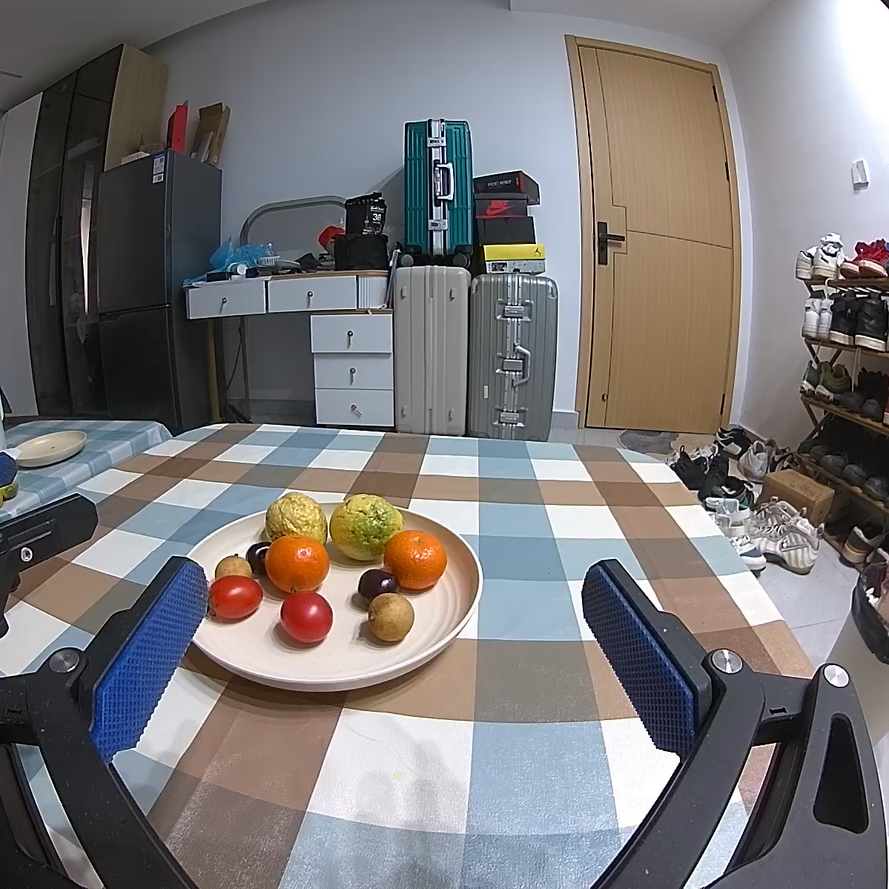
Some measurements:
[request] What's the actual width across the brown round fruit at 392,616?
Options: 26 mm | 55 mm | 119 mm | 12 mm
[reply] 26 mm
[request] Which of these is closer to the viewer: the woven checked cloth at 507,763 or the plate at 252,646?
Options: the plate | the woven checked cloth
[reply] the woven checked cloth
